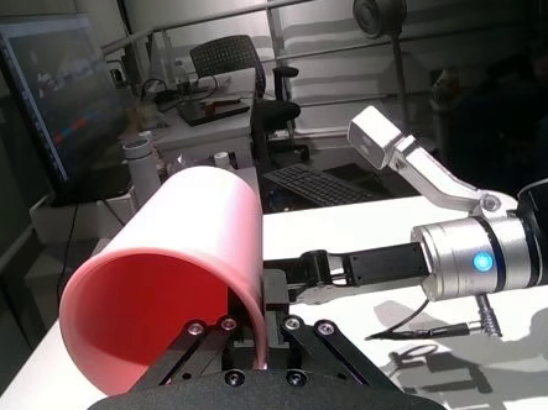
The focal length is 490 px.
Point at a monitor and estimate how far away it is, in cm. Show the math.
Position in the image: (50, 56)
Opposite edges: (32, 17), (94, 161)
Span in the image = sqrt((94 - 32)^2 + (161 - 17)^2) = 157 px
Actual span: about 35.3 cm
Depth = focal length * actual span / span in the image = 490 * 35.3 / 157 = 110.2 cm
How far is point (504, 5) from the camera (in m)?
2.80
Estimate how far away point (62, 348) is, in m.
0.55
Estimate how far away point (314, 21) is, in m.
3.00
